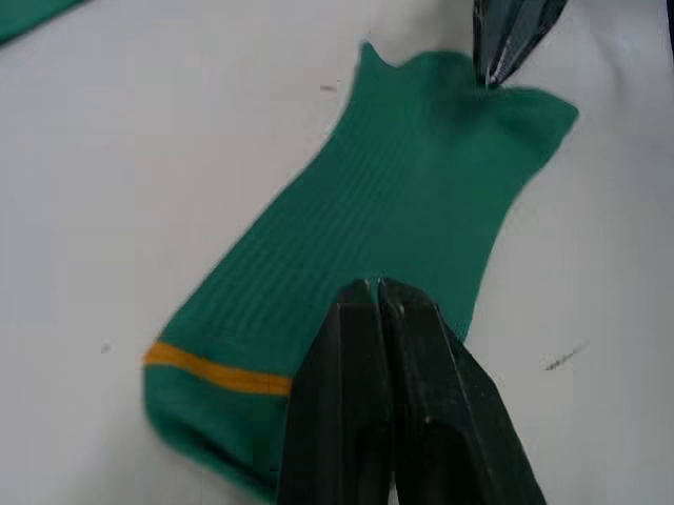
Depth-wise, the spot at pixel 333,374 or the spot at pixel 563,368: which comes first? The spot at pixel 333,374
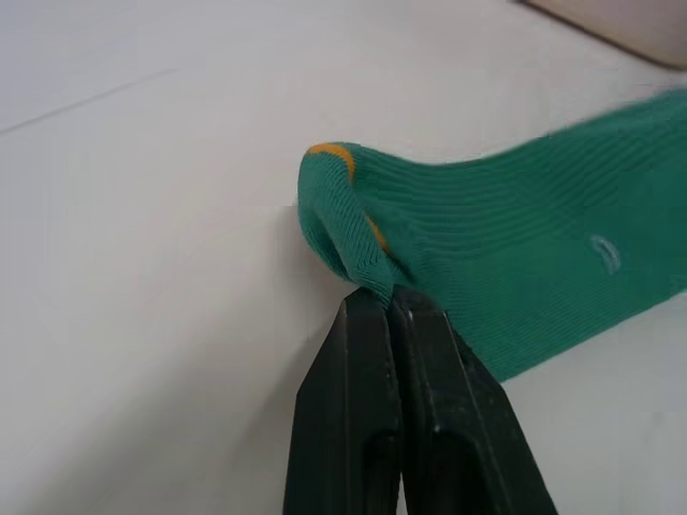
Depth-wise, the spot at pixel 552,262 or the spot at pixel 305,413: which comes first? The spot at pixel 305,413
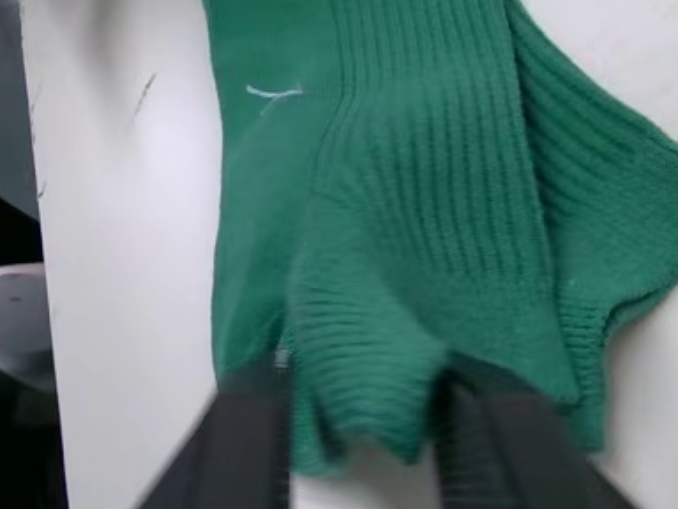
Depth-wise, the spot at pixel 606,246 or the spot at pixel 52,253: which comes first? The spot at pixel 606,246
